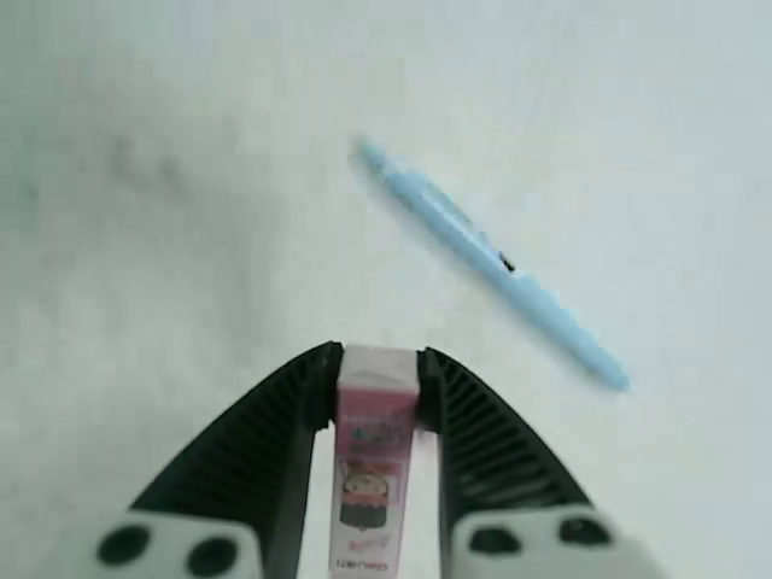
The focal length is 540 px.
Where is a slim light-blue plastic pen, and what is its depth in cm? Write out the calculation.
Position in the image: (489, 258)
Edge pixels: (359, 139), (624, 390)
Size in pixels = √((624 − 359)² + (390 − 139)²) = 365 px
True size ≈ 15.4 cm
Depth = focal length × true size / size in pixels = 540 × 15.4 / 365 = 22.8 cm
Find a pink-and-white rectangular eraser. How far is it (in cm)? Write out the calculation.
Position in the image: (375, 458)
Edge pixels: (334, 461), (409, 466)
Size in pixels = √((409 − 334)² + (466 − 461)²) = 75 px
True size ≈ 1.7 cm
Depth = focal length × true size / size in pixels = 540 × 1.7 / 75 = 12.2 cm
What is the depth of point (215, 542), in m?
0.074
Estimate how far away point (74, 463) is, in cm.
19.6
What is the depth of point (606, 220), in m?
0.234
